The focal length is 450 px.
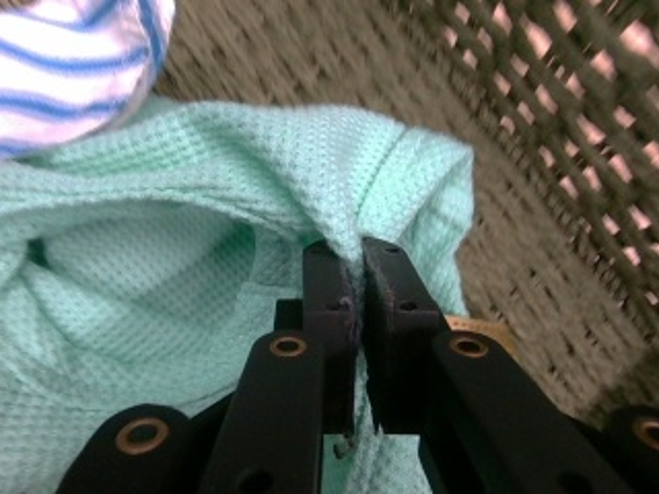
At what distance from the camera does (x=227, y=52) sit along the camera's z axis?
0.467 feet

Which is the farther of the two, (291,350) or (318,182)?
(318,182)

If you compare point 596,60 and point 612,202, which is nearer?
point 596,60

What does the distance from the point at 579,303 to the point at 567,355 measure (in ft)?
0.058

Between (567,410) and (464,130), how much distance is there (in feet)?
0.319

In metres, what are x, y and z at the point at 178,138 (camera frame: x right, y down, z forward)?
(-0.032, -0.023, 0.094)

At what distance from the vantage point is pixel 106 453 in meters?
0.051

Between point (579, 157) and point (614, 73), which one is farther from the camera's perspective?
point (579, 157)

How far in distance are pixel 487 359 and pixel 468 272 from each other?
8.2 centimetres

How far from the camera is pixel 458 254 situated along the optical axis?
0.482ft

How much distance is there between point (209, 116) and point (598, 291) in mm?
137

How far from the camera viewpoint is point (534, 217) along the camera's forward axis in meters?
0.152

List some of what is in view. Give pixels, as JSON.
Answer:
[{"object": "mint-green waffle cloth", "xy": [132, 258]}]

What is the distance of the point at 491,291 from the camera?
14.7cm

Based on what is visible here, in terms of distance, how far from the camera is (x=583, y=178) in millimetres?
136

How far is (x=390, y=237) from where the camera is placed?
0.336 feet

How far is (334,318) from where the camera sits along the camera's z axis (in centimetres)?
7.7

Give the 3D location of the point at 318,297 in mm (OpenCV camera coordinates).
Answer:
(-2, 9, 81)
